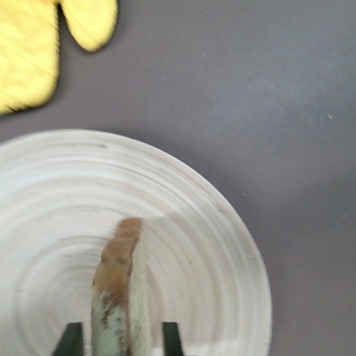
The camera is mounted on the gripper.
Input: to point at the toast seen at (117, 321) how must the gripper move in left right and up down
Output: 0.0 cm left, 1.8 cm up.
